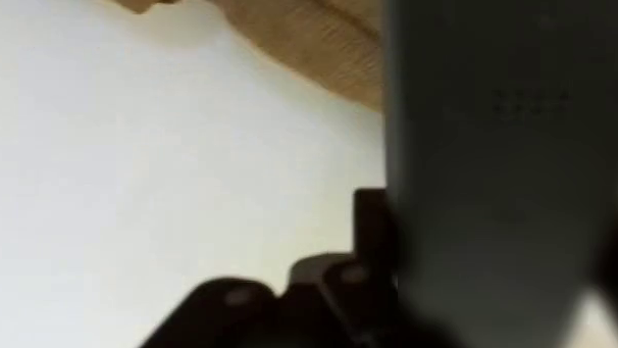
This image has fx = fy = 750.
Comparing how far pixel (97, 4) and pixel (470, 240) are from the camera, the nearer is pixel (470, 240).
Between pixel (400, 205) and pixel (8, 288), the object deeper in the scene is pixel (8, 288).
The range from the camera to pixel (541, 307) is 15.6 cm.
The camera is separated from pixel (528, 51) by 11.0 cm.
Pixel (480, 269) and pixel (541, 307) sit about 1.9 cm from each other.
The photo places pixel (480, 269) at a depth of 14.8 cm.
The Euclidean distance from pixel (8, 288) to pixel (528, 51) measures 48.4 cm.
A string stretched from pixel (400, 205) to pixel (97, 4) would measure 39.2 cm.
